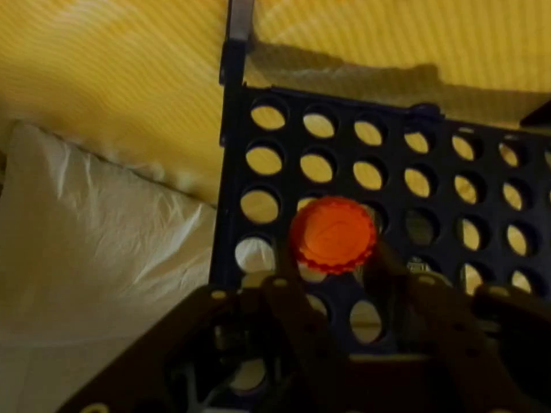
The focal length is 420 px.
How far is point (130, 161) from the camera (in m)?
0.479
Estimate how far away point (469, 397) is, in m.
0.075
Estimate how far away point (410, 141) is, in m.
0.284
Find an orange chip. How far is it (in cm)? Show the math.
Location: (335, 232)
Endpoints: (290, 235), (377, 235)
Span in the image = 377 - 290 = 87 px
True span ≈ 3.2 cm
Depth = focal length · true span / span in the image = 420 · 3.2 / 87 = 15.4 cm
